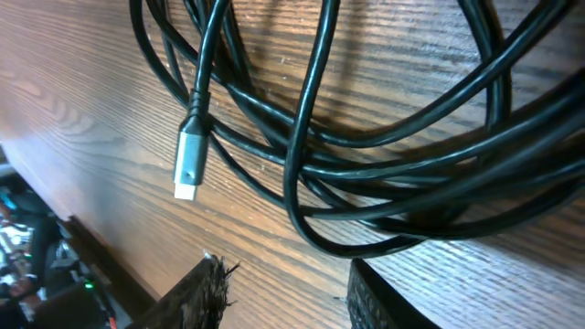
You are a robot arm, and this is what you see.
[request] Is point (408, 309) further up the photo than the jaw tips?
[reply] No
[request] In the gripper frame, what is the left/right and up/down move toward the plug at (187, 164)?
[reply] Left: 3.8 cm, up: 2.5 cm
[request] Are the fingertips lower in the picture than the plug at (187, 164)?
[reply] Yes
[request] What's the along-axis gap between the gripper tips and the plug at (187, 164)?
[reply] Around 2.8 cm
